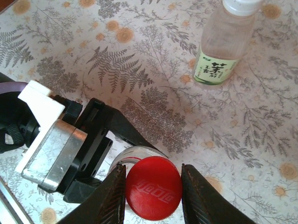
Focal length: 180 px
**Could you estimate how far the green-yellow labelled bottle at (222,46) is from the camera?**
23.1 cm

**Measure how far the red cap at (153,188) and the green-yellow labelled bottle at (222,46) are from each other.**
20.8 cm

**the depth at the red cap at (153,188)?**
8.9 cm

**Estimate the distance from the camera to the spot at pixel (257,22).**
39.3 cm

**How far away does the spot at pixel (215,83) sit from the point where this was shot?**
32.3 cm

**Could you estimate how far the spot at pixel (189,192) is from the camera?**
7.4 cm

